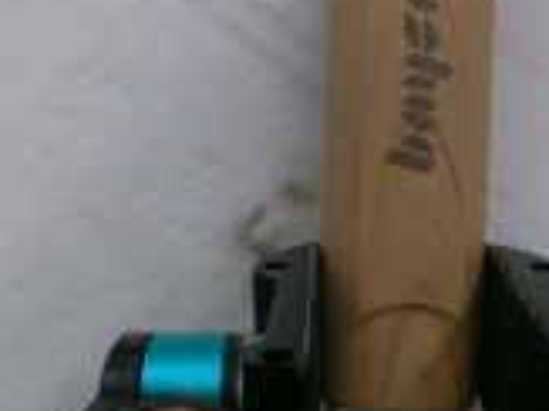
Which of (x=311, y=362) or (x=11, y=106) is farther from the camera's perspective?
(x=11, y=106)

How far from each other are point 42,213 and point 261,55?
0.046 meters

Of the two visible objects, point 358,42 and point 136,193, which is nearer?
point 358,42

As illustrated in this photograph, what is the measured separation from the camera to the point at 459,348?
0.278ft

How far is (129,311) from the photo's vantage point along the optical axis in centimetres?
12.1

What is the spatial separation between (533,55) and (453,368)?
63 millimetres

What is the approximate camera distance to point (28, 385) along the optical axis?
0.393 feet

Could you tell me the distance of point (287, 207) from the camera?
0.399 feet

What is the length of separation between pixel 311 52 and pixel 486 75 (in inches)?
1.74

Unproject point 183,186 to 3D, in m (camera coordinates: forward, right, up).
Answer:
(0.125, -0.015, 0.003)

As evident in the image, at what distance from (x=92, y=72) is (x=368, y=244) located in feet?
0.225

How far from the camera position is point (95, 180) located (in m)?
0.127

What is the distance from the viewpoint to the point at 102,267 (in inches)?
4.84

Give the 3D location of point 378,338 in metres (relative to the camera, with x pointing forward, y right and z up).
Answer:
(0.084, 0.012, -0.016)

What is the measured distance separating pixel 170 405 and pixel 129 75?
2.92 inches

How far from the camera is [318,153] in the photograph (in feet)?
0.404

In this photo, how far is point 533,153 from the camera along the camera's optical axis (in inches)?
4.68

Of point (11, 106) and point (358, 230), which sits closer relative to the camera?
point (358, 230)

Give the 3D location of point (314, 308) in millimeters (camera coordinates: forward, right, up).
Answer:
(83, 5, -12)

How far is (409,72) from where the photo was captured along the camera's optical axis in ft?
0.284

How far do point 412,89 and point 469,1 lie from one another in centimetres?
1.3
